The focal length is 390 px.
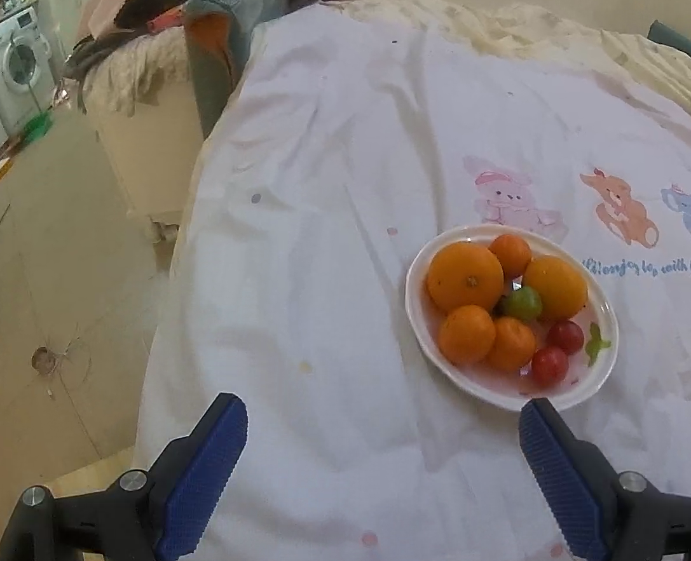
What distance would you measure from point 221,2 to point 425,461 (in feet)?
1.748

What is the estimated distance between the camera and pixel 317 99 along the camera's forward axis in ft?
1.728

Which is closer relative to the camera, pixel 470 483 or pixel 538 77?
pixel 470 483

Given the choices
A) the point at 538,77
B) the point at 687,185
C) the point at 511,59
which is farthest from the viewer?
the point at 511,59

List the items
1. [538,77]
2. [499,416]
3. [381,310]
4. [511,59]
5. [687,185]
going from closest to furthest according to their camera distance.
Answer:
[499,416], [381,310], [687,185], [538,77], [511,59]

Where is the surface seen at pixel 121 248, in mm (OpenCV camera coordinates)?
(-679, -102, 1043)

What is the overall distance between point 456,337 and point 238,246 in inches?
7.85

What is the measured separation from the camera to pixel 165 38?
58.2 centimetres

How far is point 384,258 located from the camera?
1.135 feet

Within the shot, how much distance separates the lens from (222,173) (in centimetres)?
42.3

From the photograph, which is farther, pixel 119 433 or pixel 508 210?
pixel 119 433

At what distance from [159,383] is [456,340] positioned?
0.787ft

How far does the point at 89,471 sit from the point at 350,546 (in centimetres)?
57.7

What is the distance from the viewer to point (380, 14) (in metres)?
0.755

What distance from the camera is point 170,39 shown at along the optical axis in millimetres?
581

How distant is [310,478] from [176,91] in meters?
0.739

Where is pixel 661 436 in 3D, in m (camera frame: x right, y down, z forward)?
(0.257, 0.128, 0.225)

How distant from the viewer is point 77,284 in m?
0.965

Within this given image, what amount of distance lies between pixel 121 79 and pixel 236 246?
1.846ft

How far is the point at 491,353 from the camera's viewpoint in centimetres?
27.7

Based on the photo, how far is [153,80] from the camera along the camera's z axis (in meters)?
0.634

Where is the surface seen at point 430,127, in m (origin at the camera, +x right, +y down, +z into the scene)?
(0.104, -0.195, 0.462)

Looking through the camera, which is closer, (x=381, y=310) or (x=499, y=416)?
(x=499, y=416)
